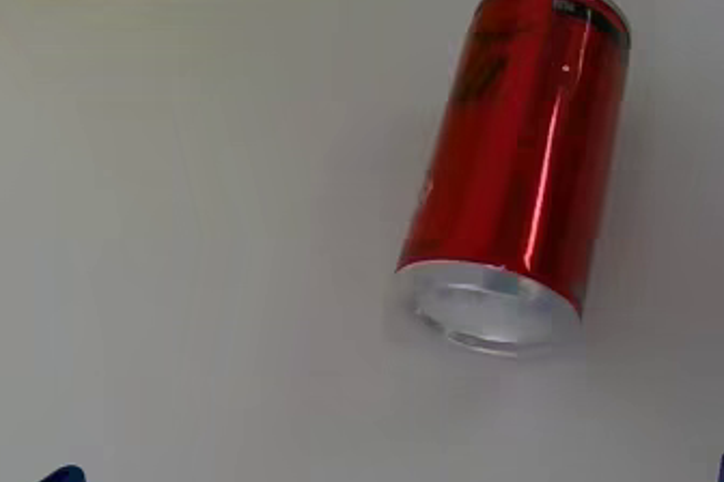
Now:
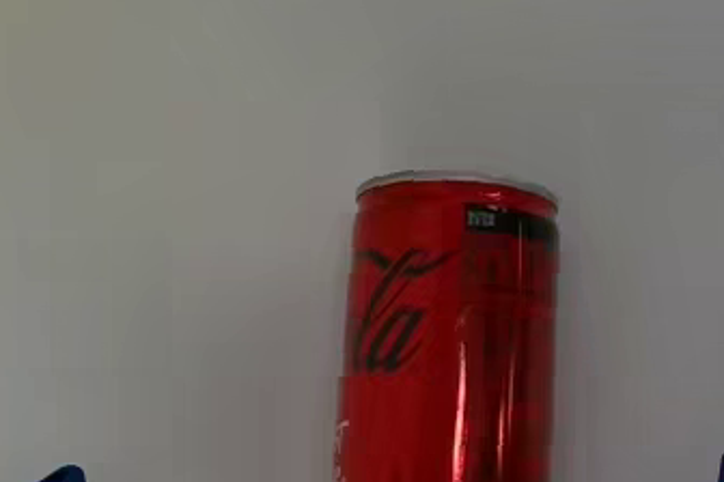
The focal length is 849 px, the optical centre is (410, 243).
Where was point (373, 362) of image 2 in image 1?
[467, 95]
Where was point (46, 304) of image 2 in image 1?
[220, 122]
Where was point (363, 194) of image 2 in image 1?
[478, 6]
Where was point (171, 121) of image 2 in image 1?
[342, 12]
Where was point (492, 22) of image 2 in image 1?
out of view
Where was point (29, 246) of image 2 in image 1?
[217, 85]
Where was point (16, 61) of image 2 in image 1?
out of view
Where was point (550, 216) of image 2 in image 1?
[620, 28]
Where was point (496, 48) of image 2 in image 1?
out of view
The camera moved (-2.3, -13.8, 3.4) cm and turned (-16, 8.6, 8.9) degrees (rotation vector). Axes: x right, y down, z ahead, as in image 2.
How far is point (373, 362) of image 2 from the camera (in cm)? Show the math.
Match in image 1: (467, 95)
Lens distortion: small
Corrected for the turn = (467, 95) rotated by (16, -8.6, -8.9) degrees = (293, -167)
Shift in y = -167 - 362 = -529 px
Pixels from centre = -167 - 243 = -410 px
Depth = (focal length * move down - pixels from centre * move ahead) / shift = (849 * (-13.8) - (-410) * 3.4) / (-529) = (-11716.2 - (-1394)) / (-529) = -10322.2 / (-529) = 19.5 cm
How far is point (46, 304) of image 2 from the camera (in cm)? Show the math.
Match in image 1: (220, 122)
Lens distortion: small
Corrected for the turn = (220, 122) rotated by (16, -8.6, -8.9) degrees = (19, -102)
Shift in y = -102 - 304 = -406 px
Pixels from centre = -102 - 243 = -345 px
Depth = (focal length * move down - pixels from centre * move ahead) / shift = (849 * (-13.8) - (-345) * 3.4) / (-406) = (-11716.2 - (-1173)) / (-406) = -10543.2 / (-406) = 26.0 cm
